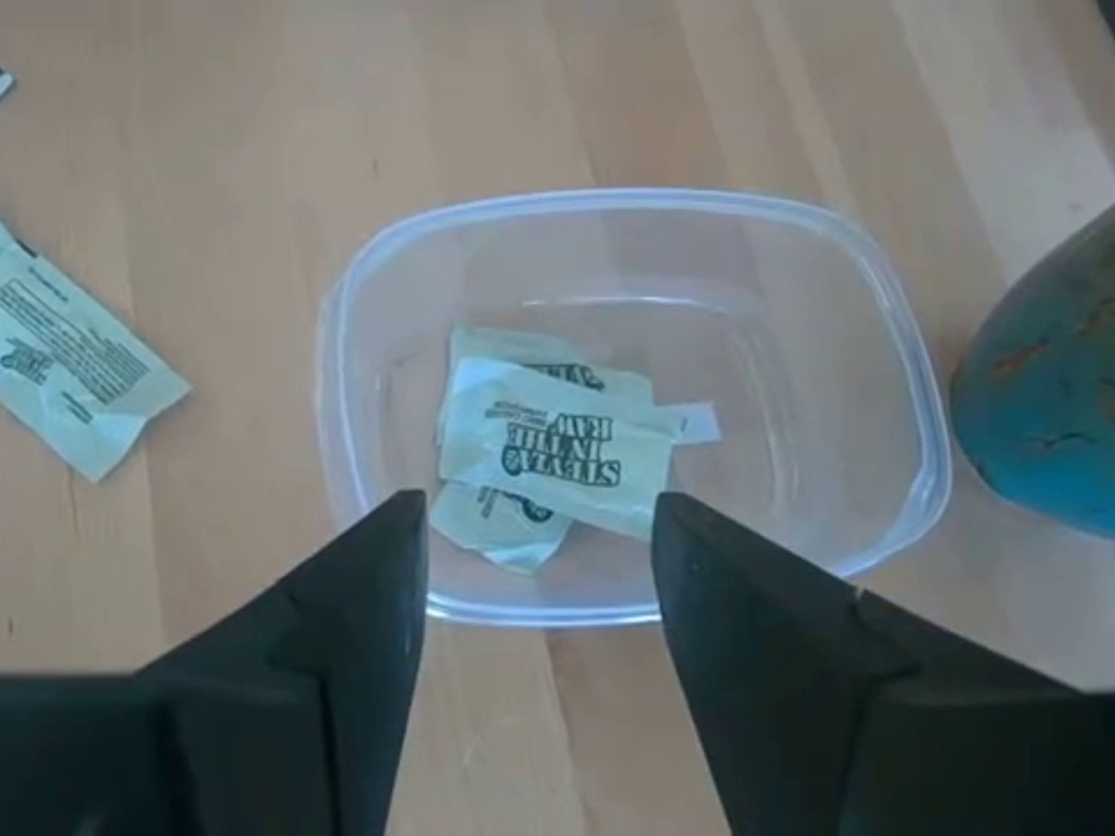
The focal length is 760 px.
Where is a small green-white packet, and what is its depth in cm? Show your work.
Location: (19, 328)
Edge pixels: (9, 410), (98, 305)
Size in pixels = sqrt((98 - 9)^2 + (410 - 305)^2) = 138 px
Real size: about 3.4 cm
Depth = focal length * real size / size in pixels = 760 * 3.4 / 138 = 18.7 cm
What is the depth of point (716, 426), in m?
0.22
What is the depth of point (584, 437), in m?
0.20
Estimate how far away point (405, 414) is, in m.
0.21
